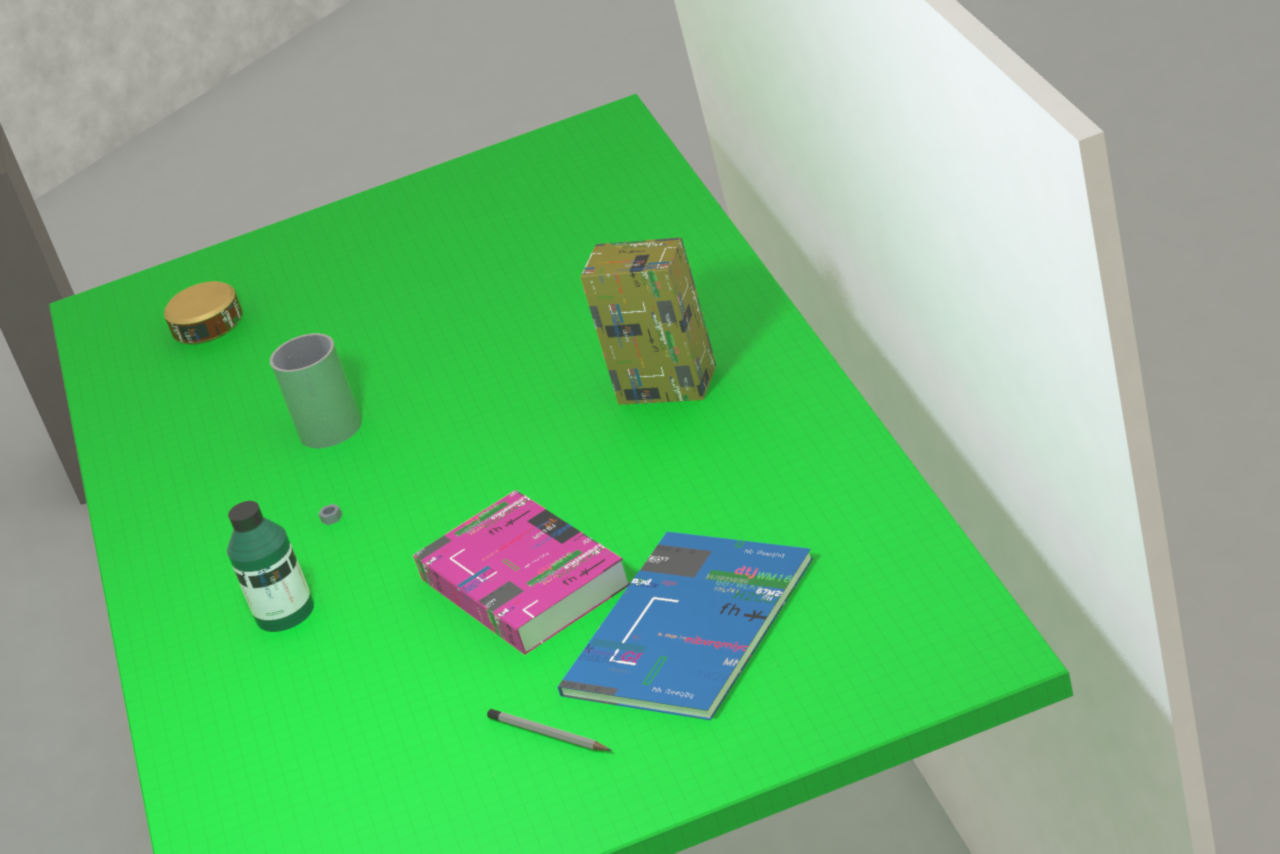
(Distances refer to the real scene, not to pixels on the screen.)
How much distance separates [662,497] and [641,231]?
0.52 meters

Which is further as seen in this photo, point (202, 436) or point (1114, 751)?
point (202, 436)

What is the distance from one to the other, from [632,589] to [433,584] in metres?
0.21

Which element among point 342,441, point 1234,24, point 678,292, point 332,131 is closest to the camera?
point 678,292

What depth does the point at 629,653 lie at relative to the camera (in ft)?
7.18

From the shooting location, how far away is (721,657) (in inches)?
84.80

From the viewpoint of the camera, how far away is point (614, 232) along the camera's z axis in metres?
2.83

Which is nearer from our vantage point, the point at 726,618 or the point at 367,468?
the point at 726,618

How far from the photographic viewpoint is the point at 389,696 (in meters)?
2.24

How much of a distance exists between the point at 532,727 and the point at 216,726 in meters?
0.31

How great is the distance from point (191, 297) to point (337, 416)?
1.221 ft

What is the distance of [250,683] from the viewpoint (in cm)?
230.5

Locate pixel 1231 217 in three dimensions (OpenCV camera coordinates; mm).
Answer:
(1016, -360, 4300)

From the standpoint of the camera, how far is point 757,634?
217.4cm

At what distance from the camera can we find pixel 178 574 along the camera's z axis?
97.64 inches

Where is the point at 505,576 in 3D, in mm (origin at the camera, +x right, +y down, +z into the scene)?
(-123, 137, 2293)

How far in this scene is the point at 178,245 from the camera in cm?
517.1

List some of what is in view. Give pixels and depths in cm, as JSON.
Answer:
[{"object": "bottle", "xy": [267, 569], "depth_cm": 232.1}, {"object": "box", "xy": [649, 321], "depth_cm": 246.6}]
